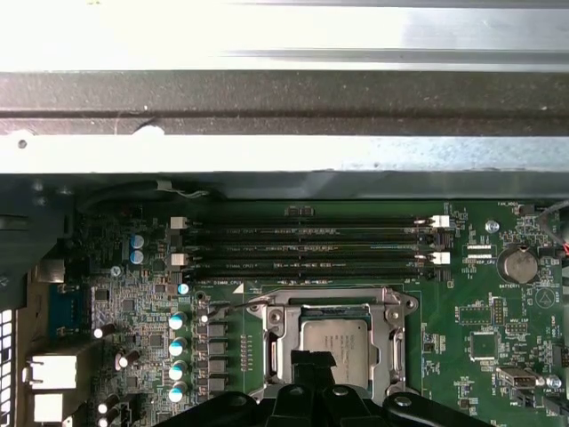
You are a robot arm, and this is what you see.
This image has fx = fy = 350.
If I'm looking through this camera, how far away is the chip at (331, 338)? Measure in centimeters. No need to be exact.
20 cm

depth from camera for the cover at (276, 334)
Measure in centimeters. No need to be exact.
21 cm

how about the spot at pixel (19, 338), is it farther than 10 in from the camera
no

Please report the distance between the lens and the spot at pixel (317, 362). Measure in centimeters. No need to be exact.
14 cm

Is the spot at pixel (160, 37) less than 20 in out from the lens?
yes

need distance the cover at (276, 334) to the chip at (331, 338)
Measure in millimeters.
32 mm

